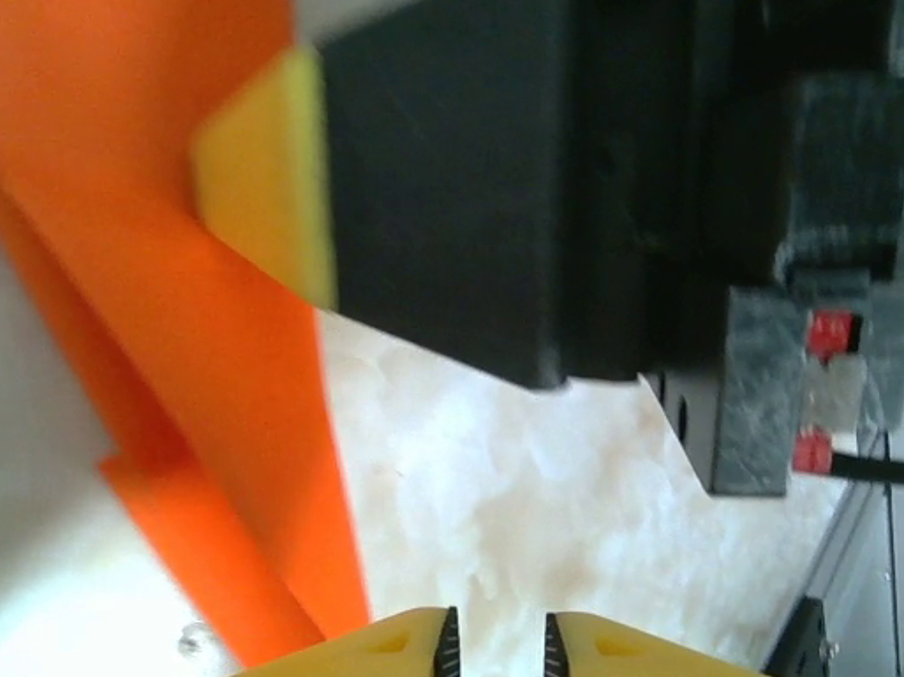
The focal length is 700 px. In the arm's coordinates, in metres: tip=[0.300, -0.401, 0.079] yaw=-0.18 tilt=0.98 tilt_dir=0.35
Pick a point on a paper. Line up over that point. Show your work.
Paper: at (212, 367)
Spot straight below the gripper: (251, 565)
Gap right in the picture ≈ -0.008 m
Gap up in the picture ≈ 0.038 m
Picture right, in the arm's axes = (cos(yaw), sin(yaw)) = (cos(-0.18), sin(-0.18)) = (0.984, -0.179)
Picture up, in the arm's axes = (-sin(yaw), cos(yaw)) = (0.179, 0.984)
Move = gap right × picture right + gap up × picture up = -0.008 × (0.984, -0.179) + 0.038 × (0.179, 0.984) = (-0.001, 0.039) m
New position = tip + move = (0.300, -0.401) + (-0.001, 0.039) = (0.299, -0.362) m
Length of the move = √((-0.001)² + 0.039²) = 0.039 m
Already lined up (within 0.02 m)? 0.039 ≥ 0.02, so no
